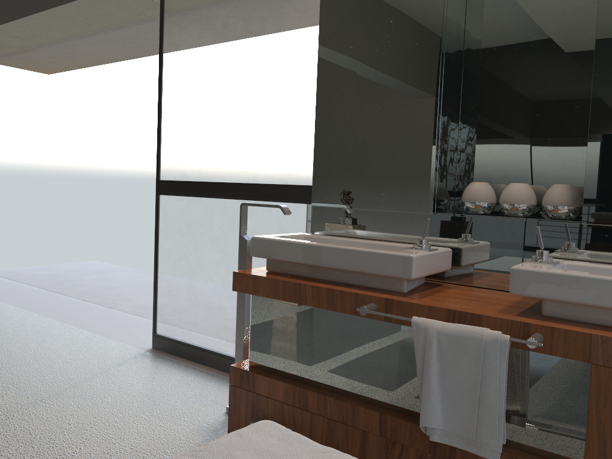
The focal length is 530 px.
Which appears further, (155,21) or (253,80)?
(253,80)

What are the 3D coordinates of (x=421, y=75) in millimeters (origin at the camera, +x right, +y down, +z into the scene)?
(471, -609, 2171)

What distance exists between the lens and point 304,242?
2.07m

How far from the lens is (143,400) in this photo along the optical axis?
8.49ft

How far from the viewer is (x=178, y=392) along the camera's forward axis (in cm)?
270

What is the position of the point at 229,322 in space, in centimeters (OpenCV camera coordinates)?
(-119, 154, 831)

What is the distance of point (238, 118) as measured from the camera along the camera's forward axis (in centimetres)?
557

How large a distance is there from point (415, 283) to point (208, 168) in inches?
160

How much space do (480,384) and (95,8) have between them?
12.2ft

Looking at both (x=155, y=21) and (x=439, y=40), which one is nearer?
(x=439, y=40)

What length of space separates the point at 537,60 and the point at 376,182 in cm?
80

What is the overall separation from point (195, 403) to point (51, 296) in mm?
2833

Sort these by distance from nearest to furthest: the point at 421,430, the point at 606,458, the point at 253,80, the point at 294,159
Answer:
the point at 606,458, the point at 421,430, the point at 294,159, the point at 253,80

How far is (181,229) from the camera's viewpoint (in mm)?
5861

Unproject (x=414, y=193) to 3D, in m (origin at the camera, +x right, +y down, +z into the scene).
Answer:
(0.45, -0.13, 2.20)

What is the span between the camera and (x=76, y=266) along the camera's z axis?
6501 mm

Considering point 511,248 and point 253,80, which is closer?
point 511,248

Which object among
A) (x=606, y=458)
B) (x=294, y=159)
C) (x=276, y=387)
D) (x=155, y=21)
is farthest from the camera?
(x=294, y=159)

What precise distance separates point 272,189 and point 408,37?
1028 millimetres

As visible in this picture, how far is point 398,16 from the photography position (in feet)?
7.30

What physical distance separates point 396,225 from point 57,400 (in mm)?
1818

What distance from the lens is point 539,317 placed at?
5.21 ft

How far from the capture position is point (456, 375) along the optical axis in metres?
1.56
